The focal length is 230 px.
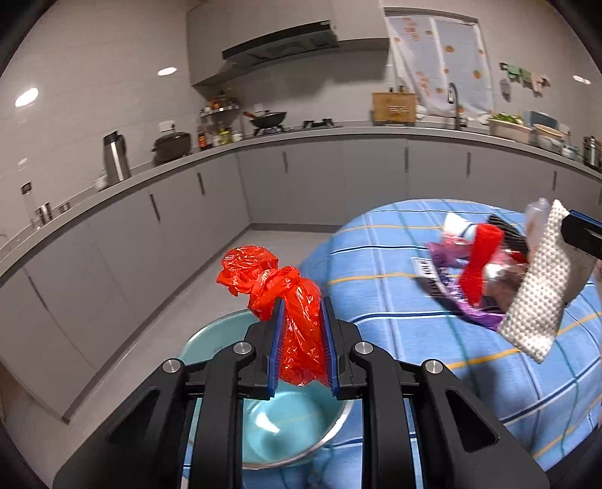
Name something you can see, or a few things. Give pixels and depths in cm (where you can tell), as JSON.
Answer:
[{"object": "teal basin", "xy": [211, 339], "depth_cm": 29.8}, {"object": "thermos", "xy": [117, 156], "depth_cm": 79.2}, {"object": "grey floor", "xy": [199, 291], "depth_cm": 133.5}, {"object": "sheet", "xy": [542, 297]}, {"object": "worktop", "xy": [301, 134], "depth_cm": 142.4}]

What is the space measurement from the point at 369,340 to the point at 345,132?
1.387m

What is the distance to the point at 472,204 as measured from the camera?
0.518 m

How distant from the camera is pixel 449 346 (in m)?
0.194

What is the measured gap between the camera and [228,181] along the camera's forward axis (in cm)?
163.3

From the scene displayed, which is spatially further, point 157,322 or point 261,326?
point 157,322

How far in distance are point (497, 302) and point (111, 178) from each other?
140.3 cm

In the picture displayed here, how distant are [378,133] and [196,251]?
1.379 meters

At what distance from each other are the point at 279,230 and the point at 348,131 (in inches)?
38.07

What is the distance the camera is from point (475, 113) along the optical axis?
1325 millimetres

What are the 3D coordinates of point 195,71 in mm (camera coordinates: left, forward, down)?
(1001, 1560, -1660)

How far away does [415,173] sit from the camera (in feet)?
4.305

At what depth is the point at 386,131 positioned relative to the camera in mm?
1235

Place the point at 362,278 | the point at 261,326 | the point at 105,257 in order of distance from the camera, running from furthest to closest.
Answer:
the point at 105,257 → the point at 362,278 → the point at 261,326

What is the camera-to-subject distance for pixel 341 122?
5.872 ft

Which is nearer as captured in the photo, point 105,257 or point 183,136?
point 105,257

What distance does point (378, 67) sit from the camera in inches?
56.30

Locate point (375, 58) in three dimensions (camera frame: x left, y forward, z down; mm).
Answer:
(-620, 1392, -1581)
